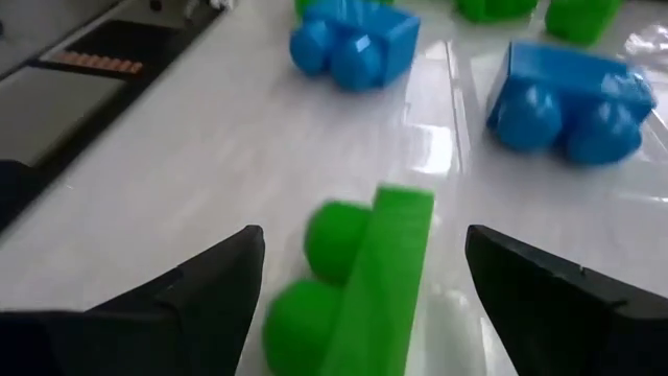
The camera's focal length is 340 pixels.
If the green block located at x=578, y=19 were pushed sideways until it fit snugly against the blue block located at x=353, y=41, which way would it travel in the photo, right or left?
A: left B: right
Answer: A
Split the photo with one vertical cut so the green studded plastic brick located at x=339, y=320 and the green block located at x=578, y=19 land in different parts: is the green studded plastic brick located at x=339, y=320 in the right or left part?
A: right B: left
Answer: B
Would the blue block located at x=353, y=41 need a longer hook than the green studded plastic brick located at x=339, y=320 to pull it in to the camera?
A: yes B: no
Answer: A
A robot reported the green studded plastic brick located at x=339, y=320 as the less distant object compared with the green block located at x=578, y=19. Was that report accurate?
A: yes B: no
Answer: A
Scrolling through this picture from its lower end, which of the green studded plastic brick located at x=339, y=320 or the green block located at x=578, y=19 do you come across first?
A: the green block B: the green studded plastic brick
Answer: B
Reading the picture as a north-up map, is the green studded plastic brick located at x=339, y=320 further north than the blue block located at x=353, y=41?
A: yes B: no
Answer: B
